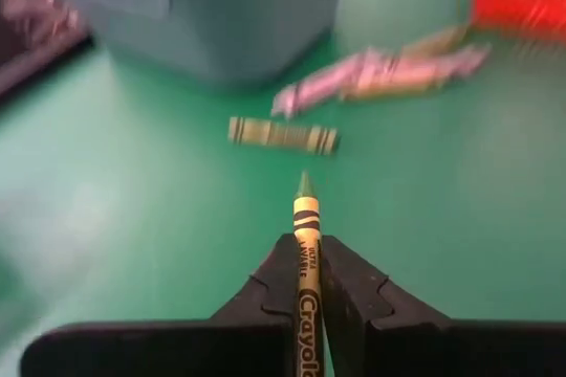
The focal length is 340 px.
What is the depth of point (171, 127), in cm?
27.0
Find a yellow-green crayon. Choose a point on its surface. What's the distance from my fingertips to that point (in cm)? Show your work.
Where the fingertips would meet: at (310, 251), depth ≈ 11.0 cm
Yellow-green crayon: at (313, 139), depth ≈ 23.1 cm
Ahead = object depth - fingertip depth = 23.1 - 11.0 = 12.1 cm
Right of the fingertips ≈ 1.4 cm
Down from the fingertips ≈ -5.4 cm
Straight-line distance = √(ahead² + right² + down²) = √(12.1² + 1.4² + (-5.4)²) = 13.3 cm
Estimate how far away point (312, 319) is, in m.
0.09
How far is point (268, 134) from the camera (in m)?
0.24
